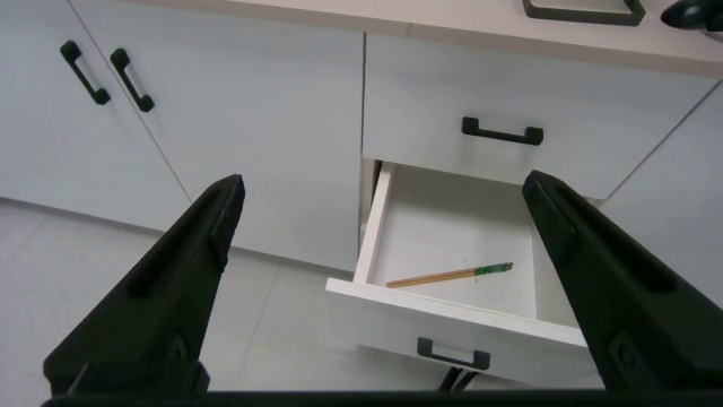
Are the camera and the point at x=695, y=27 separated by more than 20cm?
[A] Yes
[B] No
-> A
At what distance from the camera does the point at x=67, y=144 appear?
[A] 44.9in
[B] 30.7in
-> B
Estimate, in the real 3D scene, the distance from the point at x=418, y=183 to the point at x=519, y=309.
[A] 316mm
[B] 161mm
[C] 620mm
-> A
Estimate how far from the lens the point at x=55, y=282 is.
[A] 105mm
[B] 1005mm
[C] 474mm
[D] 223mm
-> B
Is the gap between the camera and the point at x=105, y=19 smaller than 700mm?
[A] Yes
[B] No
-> A
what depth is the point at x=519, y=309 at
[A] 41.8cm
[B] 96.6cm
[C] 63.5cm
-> C
